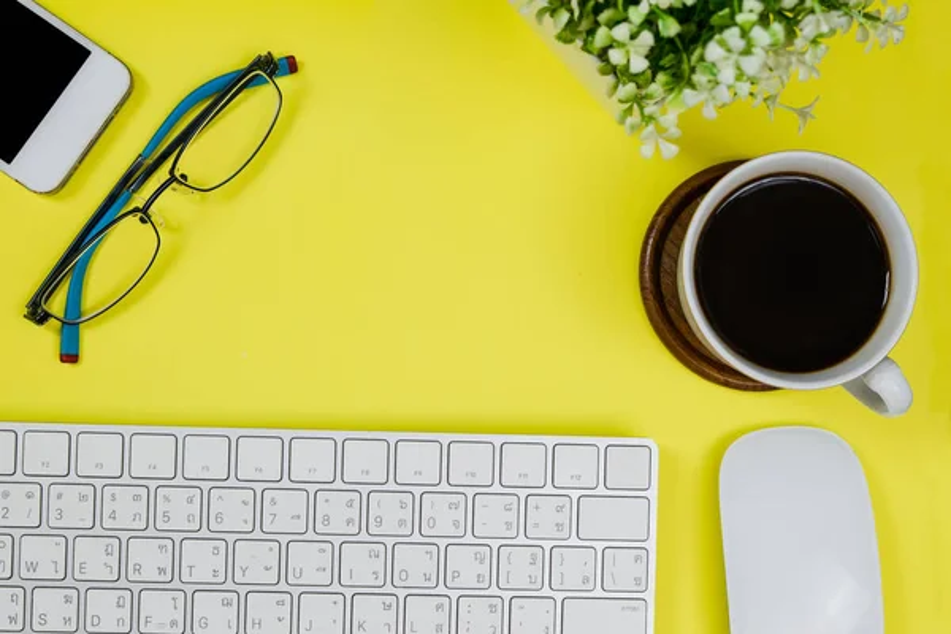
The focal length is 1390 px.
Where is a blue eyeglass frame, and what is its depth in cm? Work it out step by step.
Pixel: (129, 192)
Opposite edges: (43, 322), (287, 56)
Span in the image = √((287 − 43)² + (322 − 56)²) = 361 px
Physical span ≈ 13.3 cm
Depth = focal length × physical span / span in the image = 1390 × 13.3 / 361 = 51.2 cm
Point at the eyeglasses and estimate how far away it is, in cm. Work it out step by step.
Pixel: (187, 168)
Opposite edges: (42, 324), (286, 57)
Span in the image = √((286 − 42)² + (324 − 57)²) = 362 px
Physical span ≈ 13.4 cm
Depth = focal length × physical span / span in the image = 1390 × 13.4 / 362 = 51.5 cm
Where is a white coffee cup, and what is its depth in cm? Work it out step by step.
Pixel: (896, 314)
Opposite edges: (744, 165), (902, 412)
Span in the image = √((902 − 744)² + (412 − 165)²) = 293 px
Physical span ≈ 9.6 cm
Depth = focal length × physical span / span in the image = 1390 × 9.6 / 293 = 45.5 cm
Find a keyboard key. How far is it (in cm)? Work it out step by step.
Pixel: (614, 519)
Opposite edges: (579, 517), (649, 519)
Span in the image = √((649 − 579)² + (519 − 517)²) = 70 px
Physical span ≈ 2.5 cm
Depth = focal length × physical span / span in the image = 1390 × 2.5 / 70 = 49.6 cm
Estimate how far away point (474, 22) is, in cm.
51.7
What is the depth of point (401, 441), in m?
0.50
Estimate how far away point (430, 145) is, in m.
0.52
